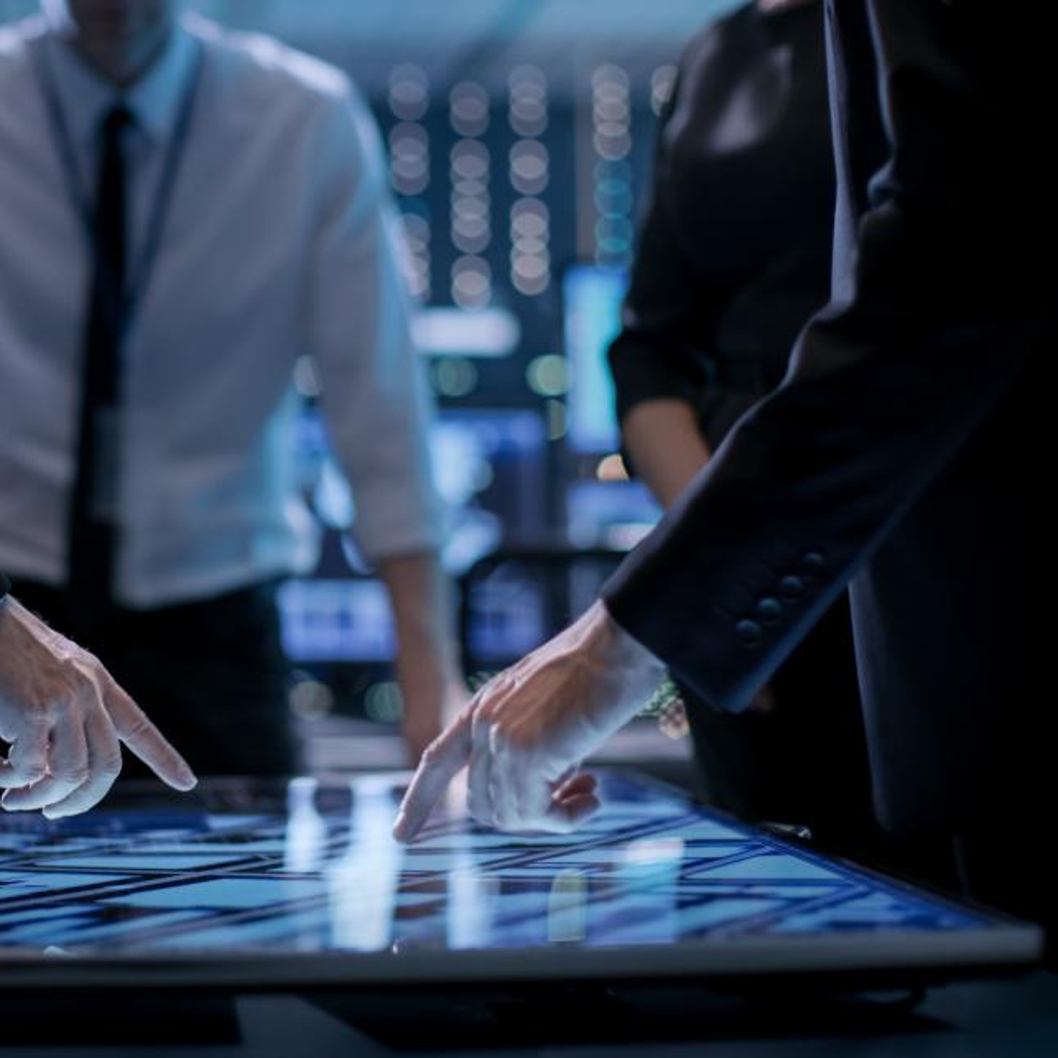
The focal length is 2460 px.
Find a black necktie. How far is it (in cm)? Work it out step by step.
Position in the image: (97, 387)
Edge pixels: (83, 624), (117, 111)
Size in pixels = √((117 - 83)² + (624 - 111)²) = 514 px
True size ≈ 48.3 cm
Depth = focal length · true size / size in pixels = 2460 · 48.3 / 514 = 231.2 cm
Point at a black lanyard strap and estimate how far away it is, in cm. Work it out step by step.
Position in the image: (76, 170)
Edge pixels: (46, 32), (129, 328)
Size in pixels = √((129 - 46)² + (328 - 32)²) = 307 px
True size ≈ 29.5 cm
Depth = focal length · true size / size in pixels = 2460 · 29.5 / 307 = 236.4 cm
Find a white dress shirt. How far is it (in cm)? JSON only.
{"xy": [194, 333], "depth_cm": 235.2}
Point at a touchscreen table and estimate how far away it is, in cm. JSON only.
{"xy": [264, 900], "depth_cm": 142.1}
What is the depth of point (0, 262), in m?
2.35
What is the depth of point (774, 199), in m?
1.83
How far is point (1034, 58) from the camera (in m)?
1.42
